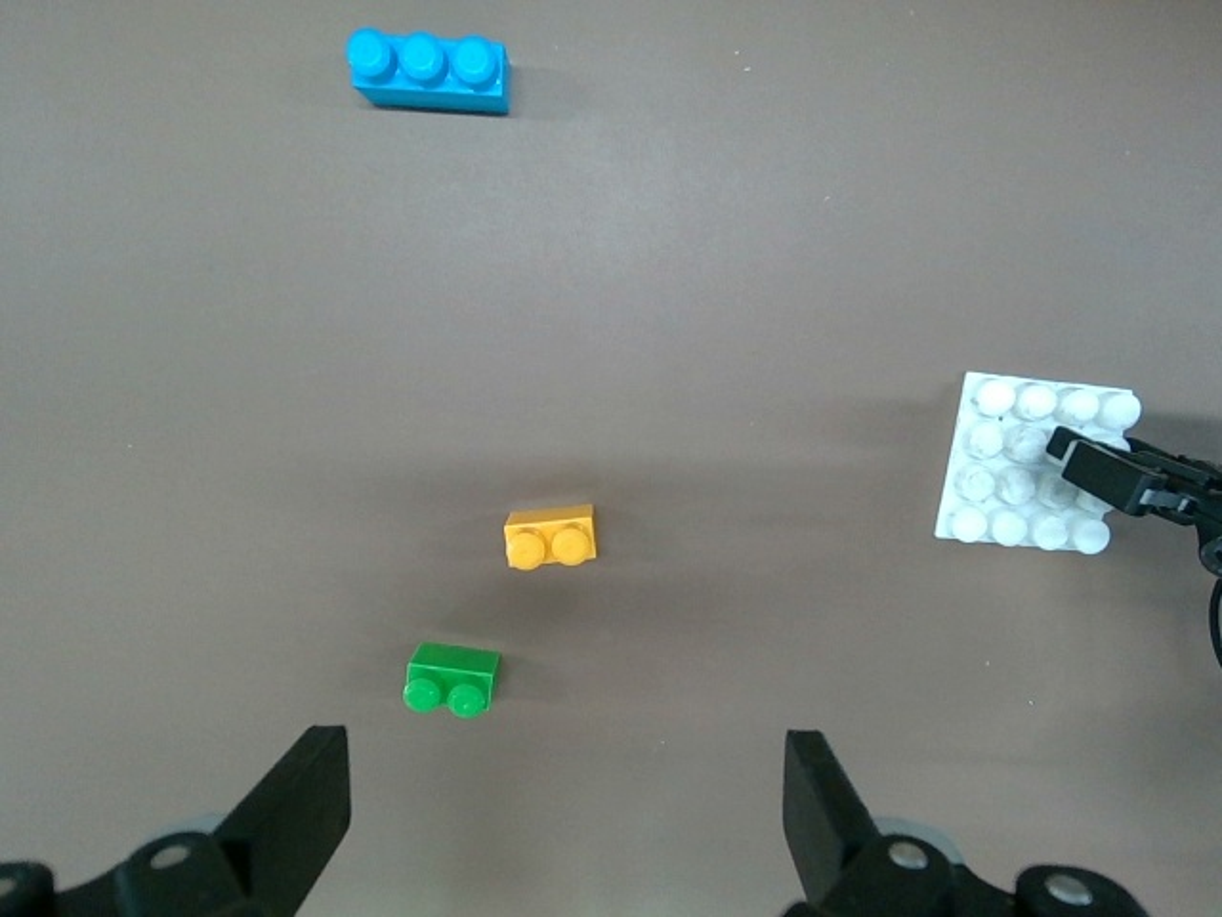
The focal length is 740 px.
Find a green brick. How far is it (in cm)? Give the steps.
Location: (455, 677)
Edge pixels: (408, 674), (493, 687)
Apparent size = sqrt((493 - 408)^2 + (687 - 674)^2) = 86 px
Physical size: about 6.2 cm
Depth = focal length * physical size / apparent size = 740 * 6.2 / 86 = 53.3 cm
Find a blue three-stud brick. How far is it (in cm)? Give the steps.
Location: (401, 71)
Edge pixels: (350, 65), (508, 77)
Apparent size = sqrt((508 - 350)^2 + (77 - 65)^2) = 158 px
Physical size: about 9.5 cm
Depth = focal length * physical size / apparent size = 740 * 9.5 / 158 = 44.5 cm
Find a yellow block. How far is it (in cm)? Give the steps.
Location: (541, 535)
Edge pixels: (507, 542), (594, 533)
Apparent size = sqrt((594 - 507)^2 + (542 - 533)^2) = 87 px
Physical size: about 6.0 cm
Depth = focal length * physical size / apparent size = 740 * 6.0 / 87 = 51.0 cm
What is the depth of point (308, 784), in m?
0.136
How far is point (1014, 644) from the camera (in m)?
0.584
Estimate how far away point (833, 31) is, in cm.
49.4
